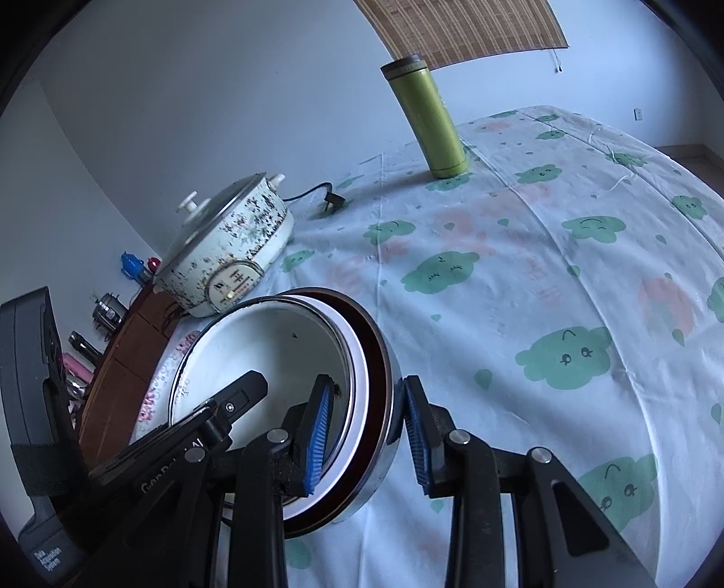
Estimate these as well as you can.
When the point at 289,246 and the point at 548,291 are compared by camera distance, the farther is the point at 289,246.
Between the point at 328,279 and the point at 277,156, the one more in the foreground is the point at 328,279.
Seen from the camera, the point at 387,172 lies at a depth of 0.47 m.
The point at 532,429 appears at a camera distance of 0.12 m.
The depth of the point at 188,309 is 0.41 m.
